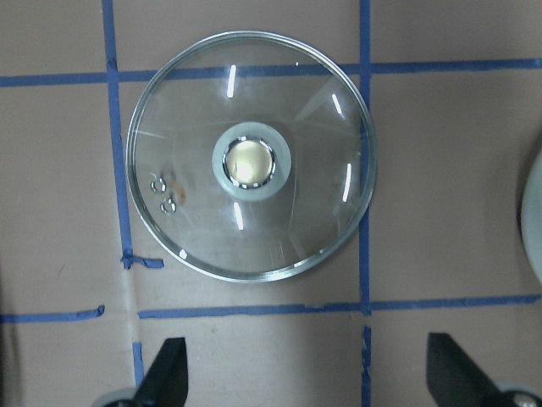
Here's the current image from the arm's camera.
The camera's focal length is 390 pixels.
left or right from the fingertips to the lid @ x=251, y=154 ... left
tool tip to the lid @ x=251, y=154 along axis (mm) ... 170
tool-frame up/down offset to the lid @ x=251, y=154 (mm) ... up by 81
